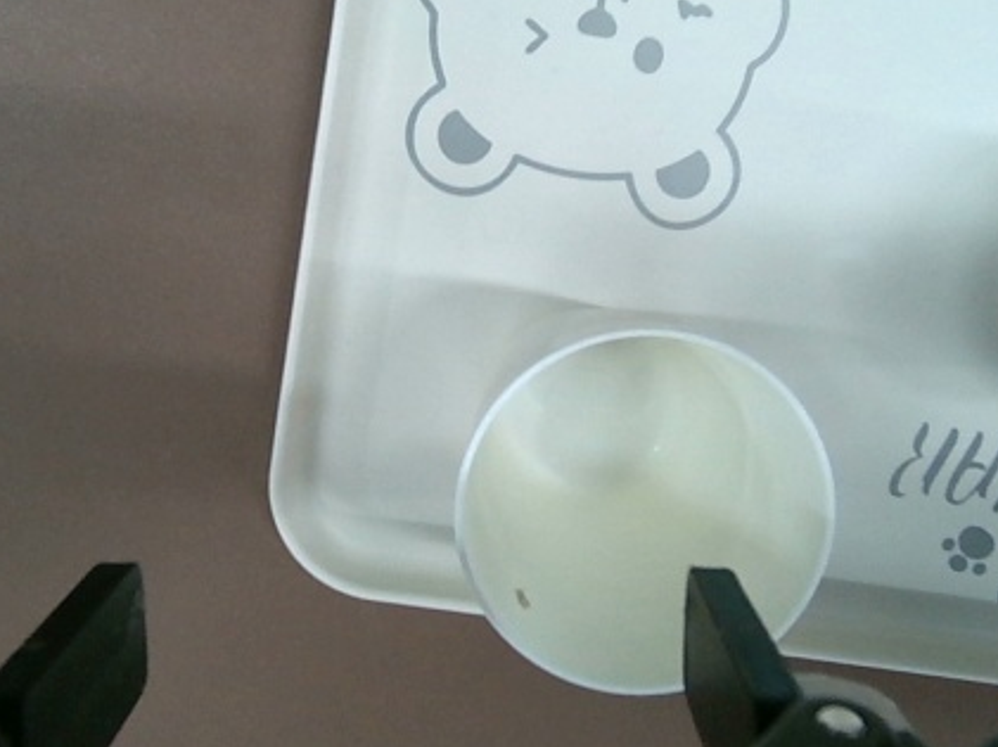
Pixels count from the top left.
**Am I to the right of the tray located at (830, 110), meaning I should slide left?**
No.

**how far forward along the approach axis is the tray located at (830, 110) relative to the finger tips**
About 10.1 centimetres.

